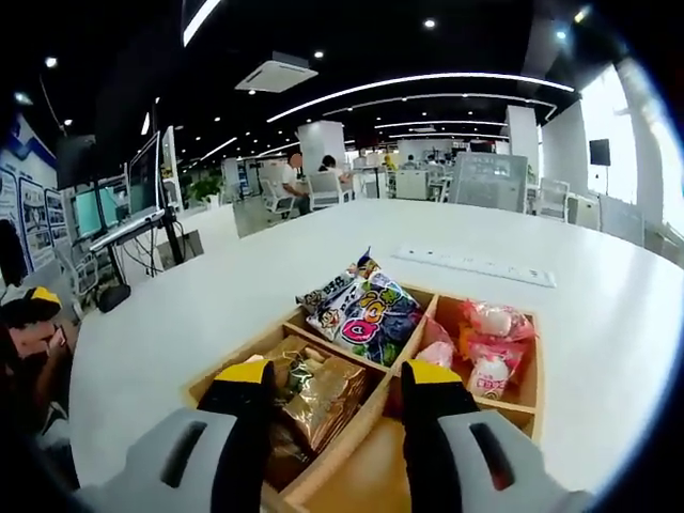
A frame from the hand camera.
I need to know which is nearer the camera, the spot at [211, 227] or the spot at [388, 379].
The spot at [388, 379]
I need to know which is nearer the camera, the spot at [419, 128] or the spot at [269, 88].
The spot at [269, 88]
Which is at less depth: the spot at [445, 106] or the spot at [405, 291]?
The spot at [405, 291]
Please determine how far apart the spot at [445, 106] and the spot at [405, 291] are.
6.23 metres
